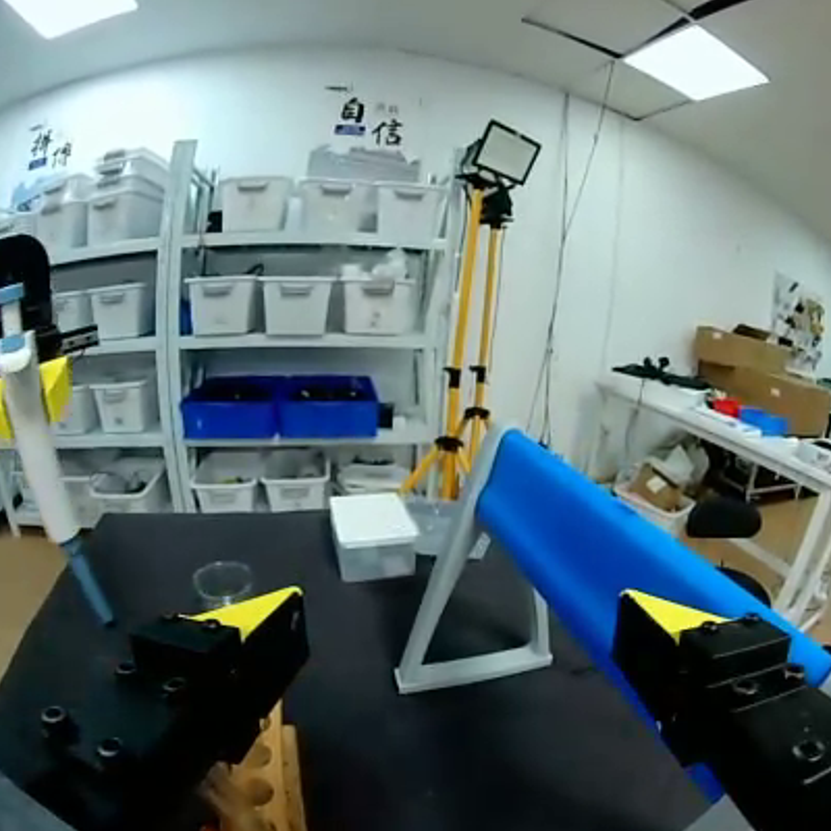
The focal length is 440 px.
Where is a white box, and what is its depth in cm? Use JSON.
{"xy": [374, 528], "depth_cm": 55.7}
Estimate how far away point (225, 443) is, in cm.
163.1
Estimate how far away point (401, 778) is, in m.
0.282
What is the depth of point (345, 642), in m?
0.434
